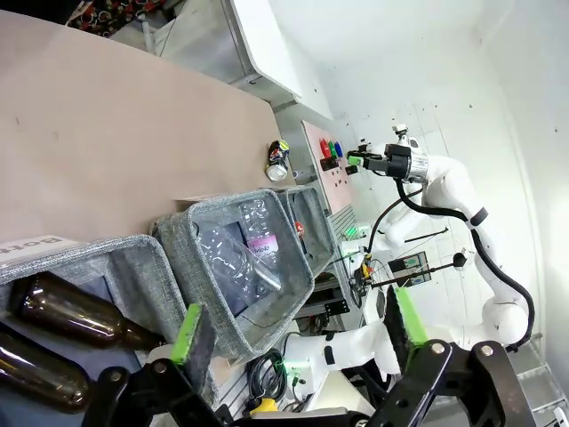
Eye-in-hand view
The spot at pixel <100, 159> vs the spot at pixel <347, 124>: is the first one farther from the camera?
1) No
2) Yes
1
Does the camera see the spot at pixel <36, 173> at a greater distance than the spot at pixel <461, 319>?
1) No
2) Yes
1
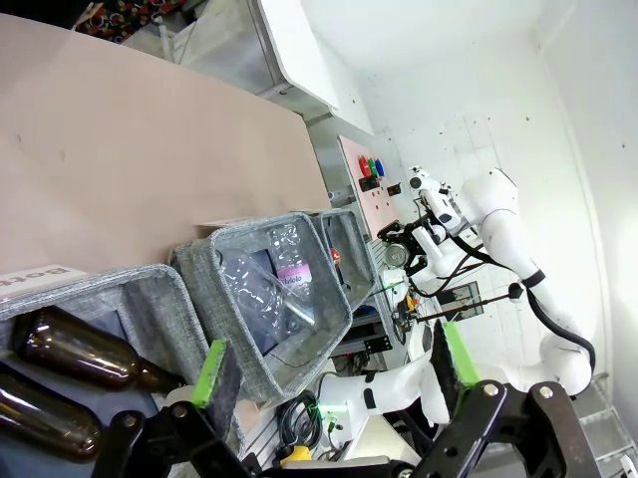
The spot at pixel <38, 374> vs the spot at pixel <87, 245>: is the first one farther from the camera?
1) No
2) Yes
1
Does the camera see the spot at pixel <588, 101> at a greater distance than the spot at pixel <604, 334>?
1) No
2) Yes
1
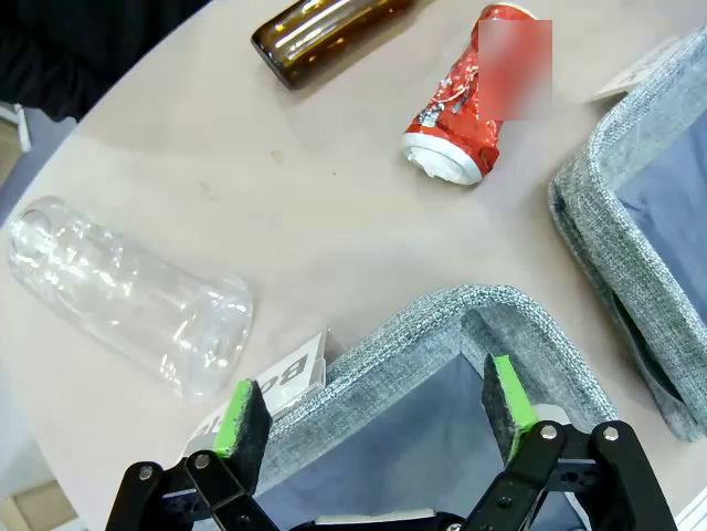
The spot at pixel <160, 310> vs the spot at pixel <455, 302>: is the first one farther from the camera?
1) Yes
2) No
1
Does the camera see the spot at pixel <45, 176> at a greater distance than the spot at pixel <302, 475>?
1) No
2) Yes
2
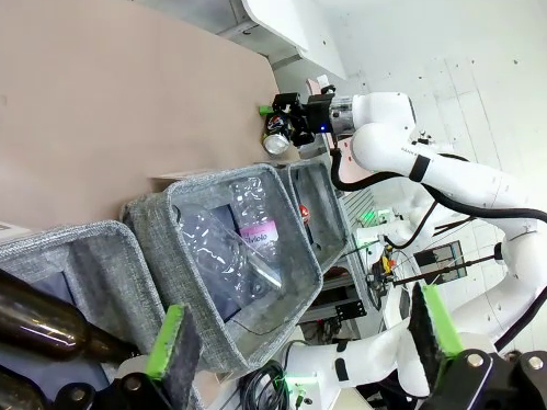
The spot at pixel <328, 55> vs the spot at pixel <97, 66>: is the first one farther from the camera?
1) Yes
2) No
1
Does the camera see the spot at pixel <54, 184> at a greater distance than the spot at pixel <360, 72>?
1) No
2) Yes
1
